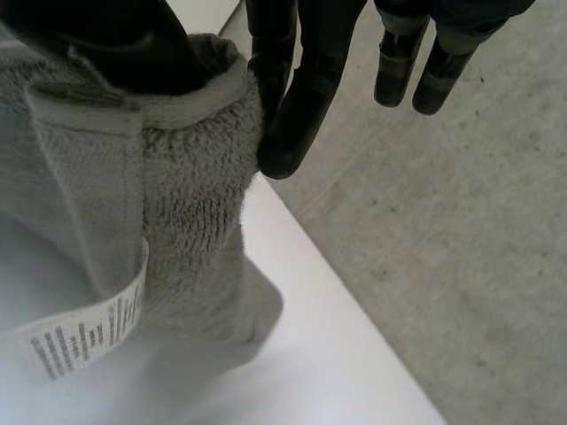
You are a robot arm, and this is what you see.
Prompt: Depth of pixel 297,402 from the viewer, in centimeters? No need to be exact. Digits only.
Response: 37

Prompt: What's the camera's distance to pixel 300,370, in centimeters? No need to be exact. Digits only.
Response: 41

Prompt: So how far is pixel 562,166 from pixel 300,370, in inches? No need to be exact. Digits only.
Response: 19

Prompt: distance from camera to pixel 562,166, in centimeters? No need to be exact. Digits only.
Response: 51

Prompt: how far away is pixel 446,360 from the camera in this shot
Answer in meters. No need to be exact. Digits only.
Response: 0.57

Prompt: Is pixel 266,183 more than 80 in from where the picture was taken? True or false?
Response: false

